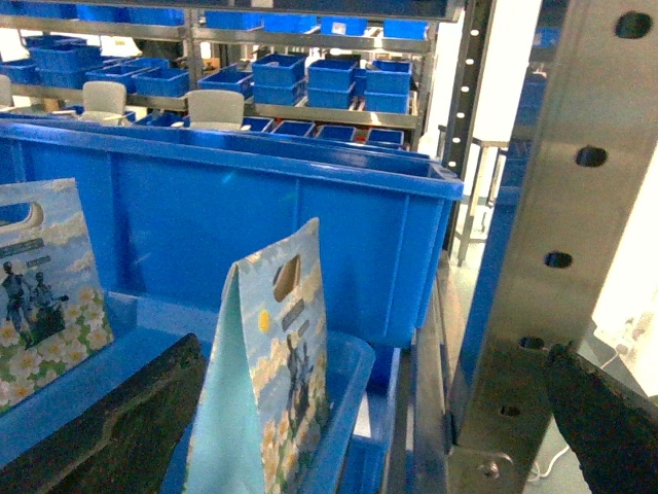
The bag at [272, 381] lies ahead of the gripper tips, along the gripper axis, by 2.8 inches.
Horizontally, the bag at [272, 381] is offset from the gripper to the left.
